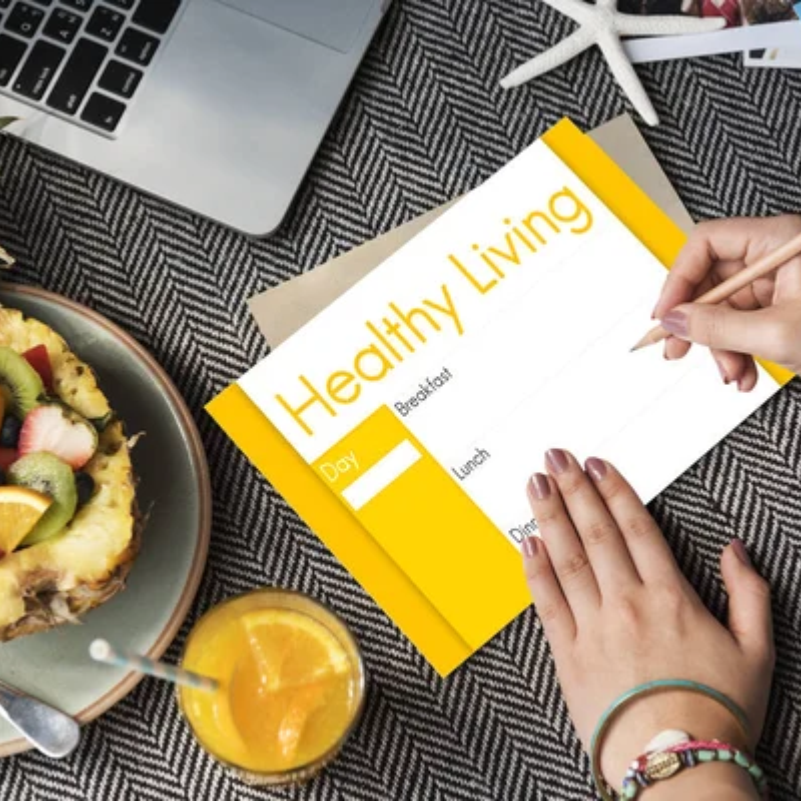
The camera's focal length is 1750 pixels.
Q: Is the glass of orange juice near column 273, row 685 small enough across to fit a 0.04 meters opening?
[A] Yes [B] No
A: [B]
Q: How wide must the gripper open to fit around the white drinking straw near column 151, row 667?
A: 0.007 meters
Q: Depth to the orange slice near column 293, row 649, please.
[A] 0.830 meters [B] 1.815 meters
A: [A]
